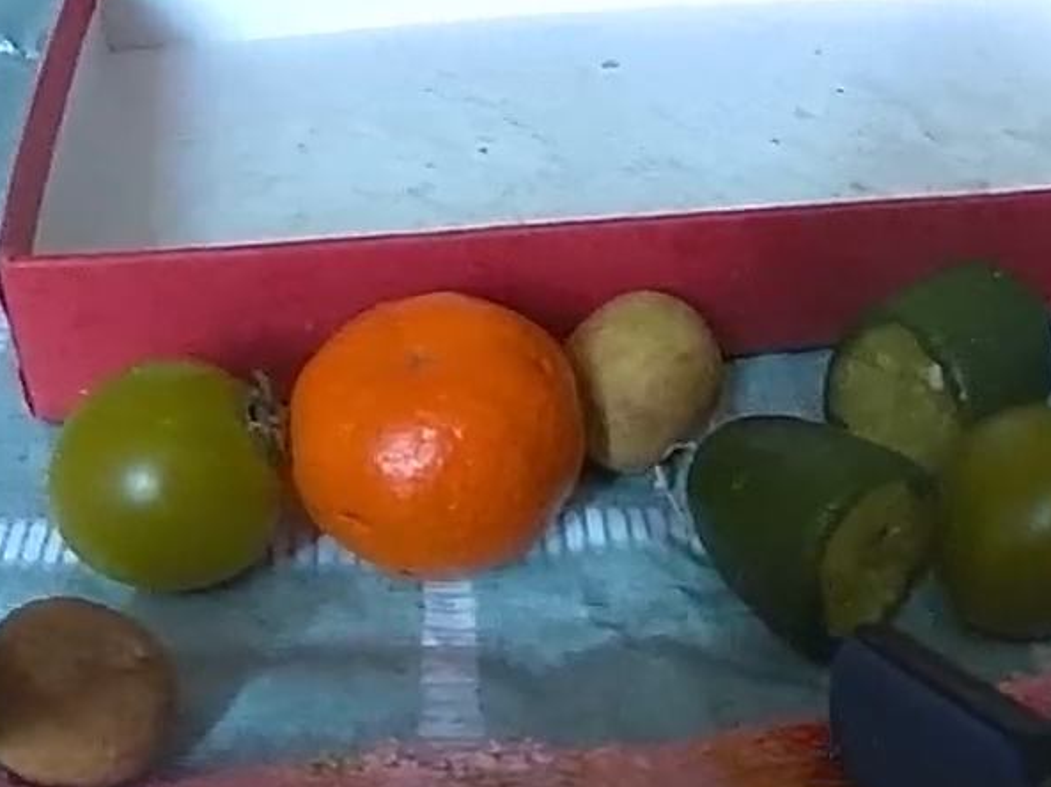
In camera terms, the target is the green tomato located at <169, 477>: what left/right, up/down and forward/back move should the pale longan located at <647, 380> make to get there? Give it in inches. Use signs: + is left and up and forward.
+2.8, -0.5, -0.9

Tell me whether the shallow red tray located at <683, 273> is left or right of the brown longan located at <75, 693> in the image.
right

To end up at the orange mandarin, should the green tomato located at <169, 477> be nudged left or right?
right

